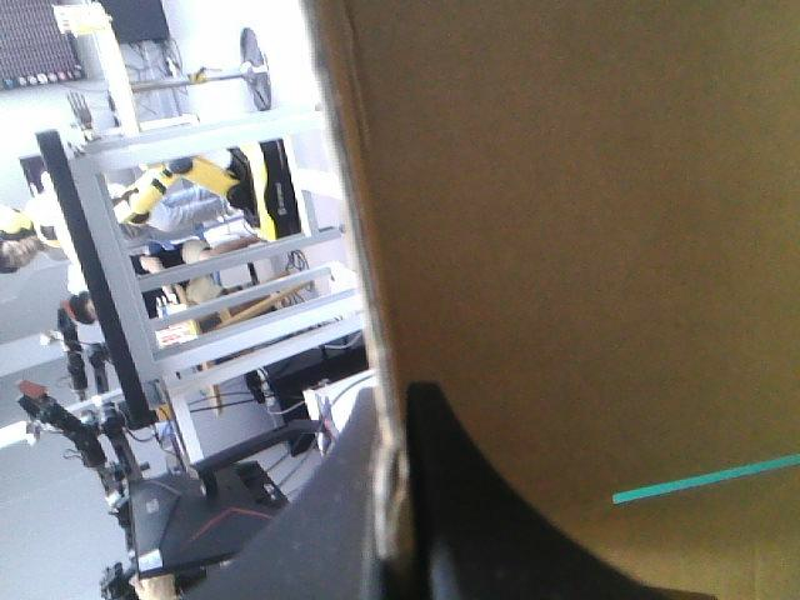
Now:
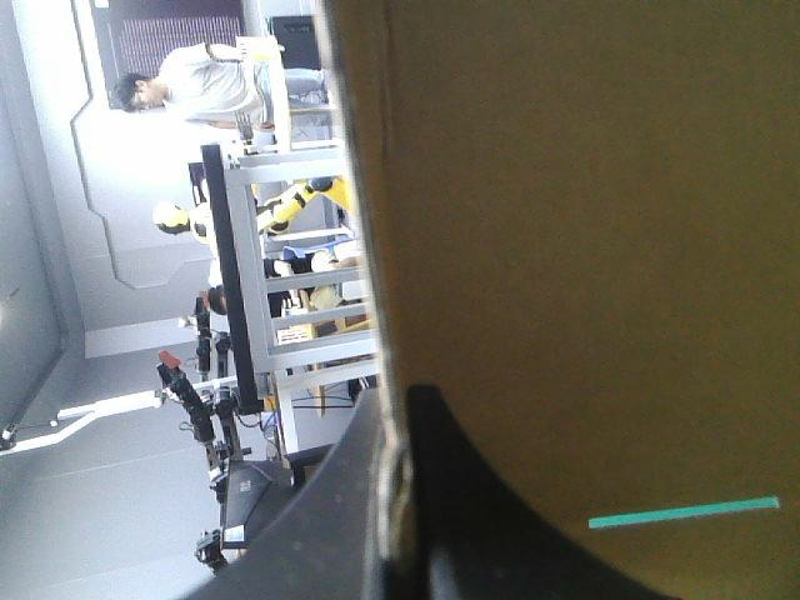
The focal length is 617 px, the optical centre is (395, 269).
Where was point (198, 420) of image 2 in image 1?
[83, 445]
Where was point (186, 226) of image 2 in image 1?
[31, 230]
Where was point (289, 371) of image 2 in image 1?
[179, 375]
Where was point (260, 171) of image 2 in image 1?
[109, 158]
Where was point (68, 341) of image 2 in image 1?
out of view
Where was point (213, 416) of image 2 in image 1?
[100, 437]
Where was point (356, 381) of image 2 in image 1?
[254, 374]
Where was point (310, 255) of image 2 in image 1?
[179, 246]
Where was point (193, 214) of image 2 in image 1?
[36, 216]
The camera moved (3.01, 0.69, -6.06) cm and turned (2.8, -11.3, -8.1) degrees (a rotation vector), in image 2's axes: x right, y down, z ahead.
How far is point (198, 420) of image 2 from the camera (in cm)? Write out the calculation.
In image 1: (83, 445)
Lens distortion: small
Corrected for the turn = (83, 445) rotated by (-2.8, 11.3, 8.1) degrees = (199, 428)
Disparity in y = 428 − 420 = 8 px, too small to triangulate
Estimated depth ≈ 203.1 cm
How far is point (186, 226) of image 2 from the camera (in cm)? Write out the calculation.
In image 1: (31, 230)
Lens distortion: small
Corrected for the turn = (31, 230) rotated by (-2.8, 11.3, 8.1) degrees = (186, 224)
Disparity in y = 224 − 226 = -2 px, too small to triangulate
Estimated depth ≈ 320.6 cm
